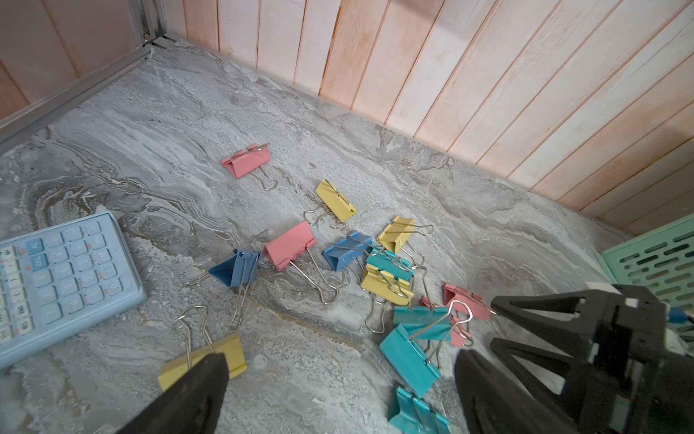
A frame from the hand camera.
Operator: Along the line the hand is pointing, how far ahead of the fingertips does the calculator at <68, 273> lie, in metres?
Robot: About 0.072 metres along the axis.
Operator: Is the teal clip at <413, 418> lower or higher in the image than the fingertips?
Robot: The teal clip at <413, 418> is lower in the image.
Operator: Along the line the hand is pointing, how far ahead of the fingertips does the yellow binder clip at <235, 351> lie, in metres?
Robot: About 0.054 metres along the axis.
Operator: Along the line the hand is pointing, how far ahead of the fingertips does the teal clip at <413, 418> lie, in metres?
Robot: About 0.040 metres along the axis.
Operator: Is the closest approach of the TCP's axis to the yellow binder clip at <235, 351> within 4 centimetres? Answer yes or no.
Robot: no
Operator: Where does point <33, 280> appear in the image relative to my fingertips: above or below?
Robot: In the image, point <33, 280> is above the fingertips.
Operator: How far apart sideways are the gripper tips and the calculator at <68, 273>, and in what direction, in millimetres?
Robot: 188 millimetres left.
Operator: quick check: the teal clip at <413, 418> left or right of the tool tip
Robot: Right.
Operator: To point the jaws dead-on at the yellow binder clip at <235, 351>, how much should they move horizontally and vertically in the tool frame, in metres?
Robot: Move 0.076 metres left and 0.068 metres down.
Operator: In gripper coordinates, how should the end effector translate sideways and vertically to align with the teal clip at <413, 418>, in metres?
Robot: Move 0.056 metres right and 0.122 metres down.
